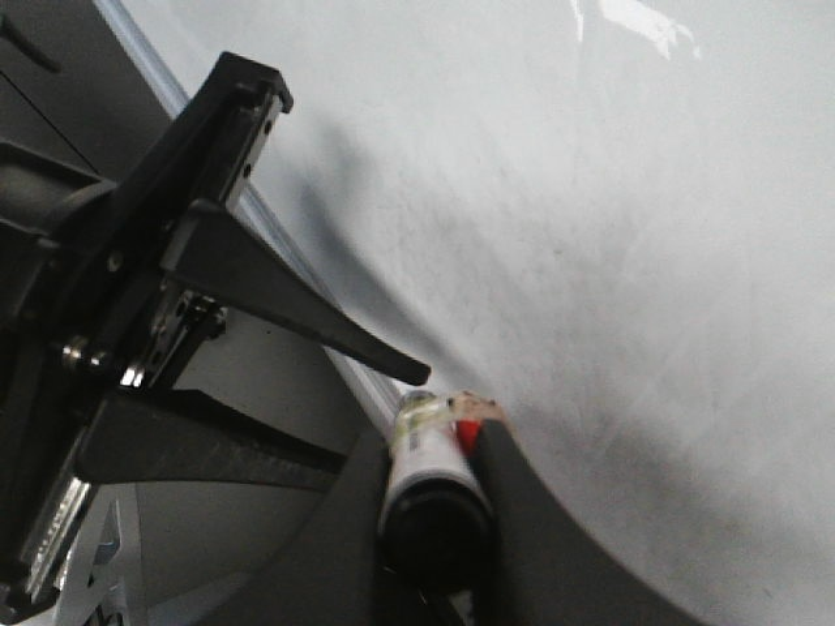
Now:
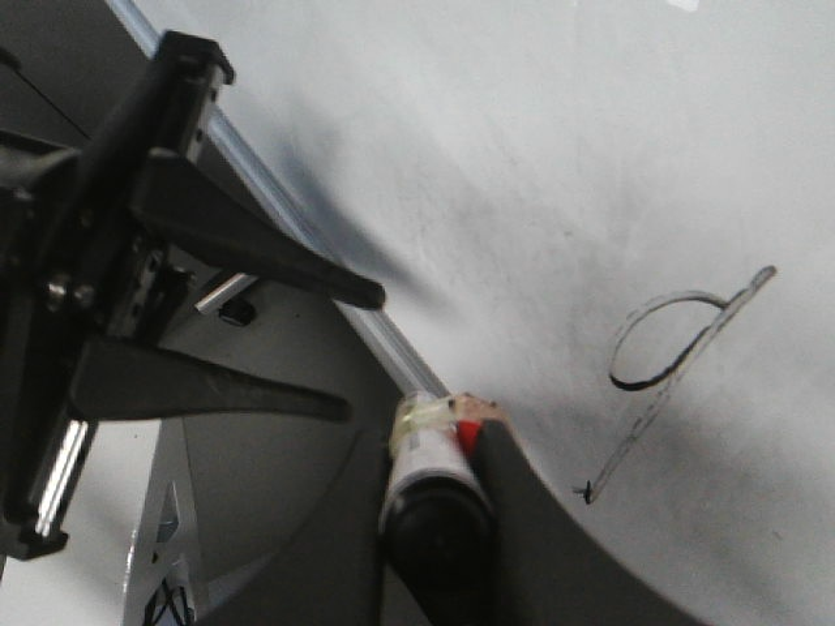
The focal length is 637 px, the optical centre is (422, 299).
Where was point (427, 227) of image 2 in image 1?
[407, 239]
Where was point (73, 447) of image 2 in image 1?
moved
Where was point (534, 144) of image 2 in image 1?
[527, 155]
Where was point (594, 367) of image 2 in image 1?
[577, 397]
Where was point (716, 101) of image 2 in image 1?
[727, 116]
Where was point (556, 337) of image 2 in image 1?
[538, 362]
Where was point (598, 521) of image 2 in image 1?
hidden
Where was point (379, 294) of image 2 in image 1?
moved
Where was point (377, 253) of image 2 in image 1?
[352, 265]
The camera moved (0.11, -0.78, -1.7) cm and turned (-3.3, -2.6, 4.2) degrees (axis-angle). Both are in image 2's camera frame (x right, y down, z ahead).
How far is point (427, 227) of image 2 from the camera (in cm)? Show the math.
Match in image 1: (407, 239)
Lens distortion: small
With the camera's turn undone = (407, 239) rotated by (3.3, 2.6, -4.2) degrees = (430, 202)
Disparity in y = 202 − 227 = -25 px
Pixels from centre = 202 − 299 = -97 px
Depth = (focal length × move down − pixels from centre × move ahead) ÷ disparity = (637 × (-0.78) − (-97) × (-1.7)) ÷ (-25) = (-496.86 − 164.9) ÷ (-25) = -661.76 ÷ (-25) = 26.5 cm
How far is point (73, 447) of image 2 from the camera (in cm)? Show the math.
Match in image 1: it moved, so can't triangulate
Depth ≈ 18.8 cm
